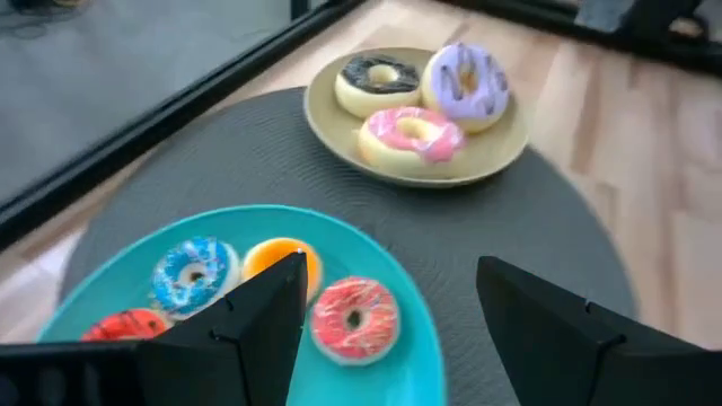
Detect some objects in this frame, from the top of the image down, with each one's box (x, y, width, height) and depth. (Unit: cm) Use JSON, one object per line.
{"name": "purple donut", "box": [424, 43, 86, 78], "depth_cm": 32.6}
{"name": "beige plate", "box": [303, 47, 225, 141], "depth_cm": 31.7}
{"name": "black donut", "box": [341, 55, 79, 40], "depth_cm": 34.0}
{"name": "pink donut", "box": [368, 107, 97, 55], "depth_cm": 28.3}
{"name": "turquoise plate", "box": [38, 205, 408, 201], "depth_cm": 19.1}
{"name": "blue donut", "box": [151, 237, 89, 82], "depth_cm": 20.4}
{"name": "red donut", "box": [311, 276, 89, 89], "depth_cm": 19.9}
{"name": "orange donut", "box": [81, 308, 89, 34], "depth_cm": 18.4}

